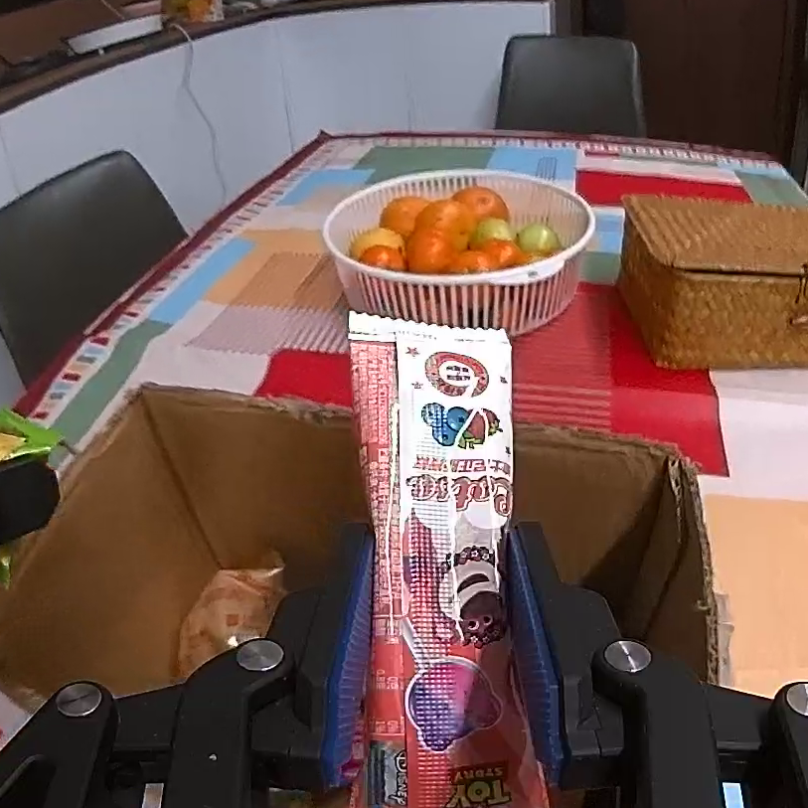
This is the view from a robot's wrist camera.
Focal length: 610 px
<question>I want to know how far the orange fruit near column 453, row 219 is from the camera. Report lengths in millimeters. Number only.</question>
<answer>578</answer>
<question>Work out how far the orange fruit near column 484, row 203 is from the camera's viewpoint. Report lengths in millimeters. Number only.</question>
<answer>629</answer>
